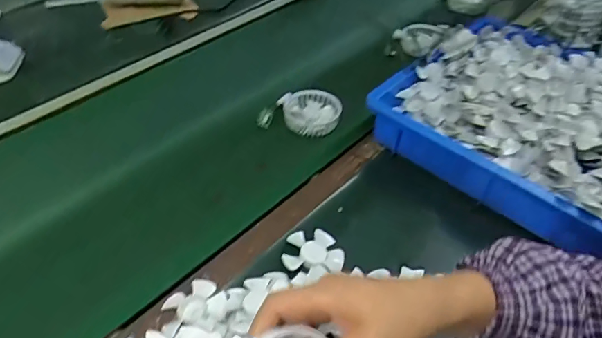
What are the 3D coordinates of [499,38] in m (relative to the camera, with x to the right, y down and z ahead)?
(0.348, -0.229, 0.775)

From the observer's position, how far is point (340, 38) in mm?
1126

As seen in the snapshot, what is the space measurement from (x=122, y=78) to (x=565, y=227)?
0.732m

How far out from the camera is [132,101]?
0.803 metres

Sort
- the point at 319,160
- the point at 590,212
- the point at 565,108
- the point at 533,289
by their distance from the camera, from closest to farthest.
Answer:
the point at 533,289
the point at 590,212
the point at 565,108
the point at 319,160

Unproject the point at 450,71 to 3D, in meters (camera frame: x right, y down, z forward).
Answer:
(0.245, -0.161, 0.728)

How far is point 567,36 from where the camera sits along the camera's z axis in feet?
2.539

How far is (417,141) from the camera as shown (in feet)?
2.017

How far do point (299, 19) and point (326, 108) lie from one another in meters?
0.441

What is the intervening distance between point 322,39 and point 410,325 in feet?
3.118

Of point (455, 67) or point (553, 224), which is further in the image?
point (455, 67)

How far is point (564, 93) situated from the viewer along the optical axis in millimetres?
637

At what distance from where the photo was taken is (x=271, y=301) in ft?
1.022

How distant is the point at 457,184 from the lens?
2.017 ft

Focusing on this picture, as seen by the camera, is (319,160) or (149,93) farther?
(319,160)

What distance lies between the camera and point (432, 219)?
597 mm

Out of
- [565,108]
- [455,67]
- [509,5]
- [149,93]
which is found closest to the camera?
[565,108]

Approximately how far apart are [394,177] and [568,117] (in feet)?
0.853

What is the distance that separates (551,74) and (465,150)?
8.16 inches

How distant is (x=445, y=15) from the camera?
1.075m

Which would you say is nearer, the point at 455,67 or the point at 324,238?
the point at 324,238

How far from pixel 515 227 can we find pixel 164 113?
63.1 cm

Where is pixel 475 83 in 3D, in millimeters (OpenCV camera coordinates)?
(275, -134, 696)
